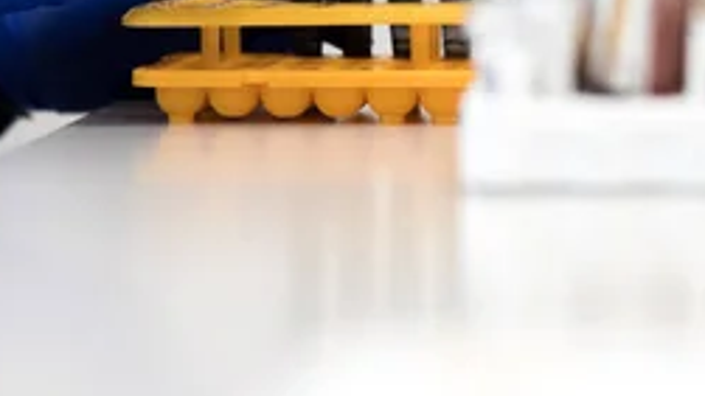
how far away is the orange plastic rack base from the camera in this shot
Report lengths in cm. Reply in plain English.
=> The camera is separated from the orange plastic rack base by 100.4 centimeters.
